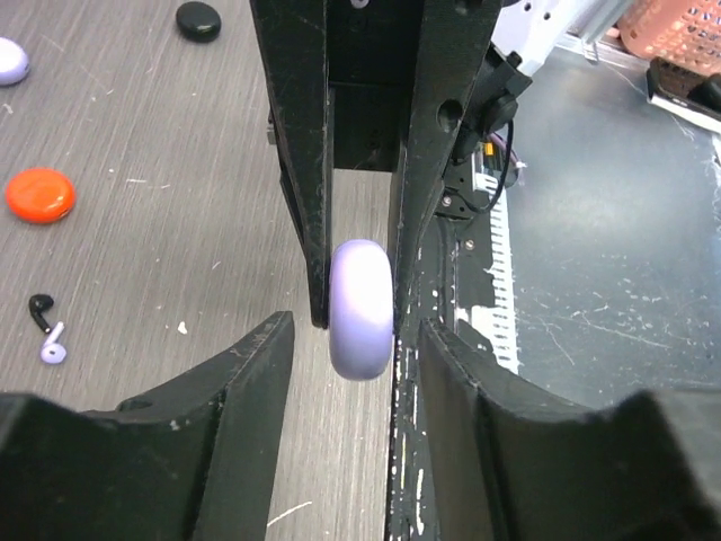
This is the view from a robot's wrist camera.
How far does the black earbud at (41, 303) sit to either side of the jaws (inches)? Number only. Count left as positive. 10
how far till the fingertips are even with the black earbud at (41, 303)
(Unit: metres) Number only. 0.12
